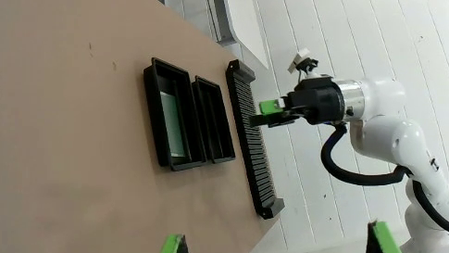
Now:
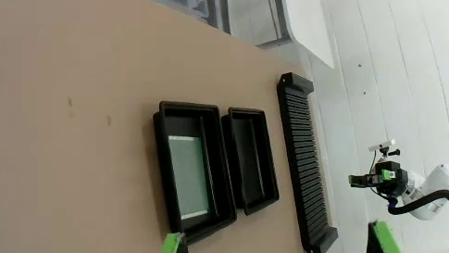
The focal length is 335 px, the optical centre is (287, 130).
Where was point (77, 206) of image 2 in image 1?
[94, 125]
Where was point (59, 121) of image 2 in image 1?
[83, 59]
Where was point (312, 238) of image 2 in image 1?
[263, 202]
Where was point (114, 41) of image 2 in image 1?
[116, 10]
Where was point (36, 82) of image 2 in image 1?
[68, 27]
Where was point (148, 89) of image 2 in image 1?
[139, 51]
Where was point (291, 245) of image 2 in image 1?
[246, 206]
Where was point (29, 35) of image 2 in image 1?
out of view
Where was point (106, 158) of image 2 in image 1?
[114, 94]
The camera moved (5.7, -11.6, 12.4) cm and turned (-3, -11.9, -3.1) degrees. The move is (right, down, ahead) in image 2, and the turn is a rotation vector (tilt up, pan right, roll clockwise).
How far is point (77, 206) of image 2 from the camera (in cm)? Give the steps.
In image 1: (94, 125)
Lens distortion: too large to triangulate
Depth ≈ 29.1 cm
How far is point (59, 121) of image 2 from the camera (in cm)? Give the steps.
In image 1: (83, 59)
Lens distortion: too large to triangulate
Depth ≈ 28.8 cm
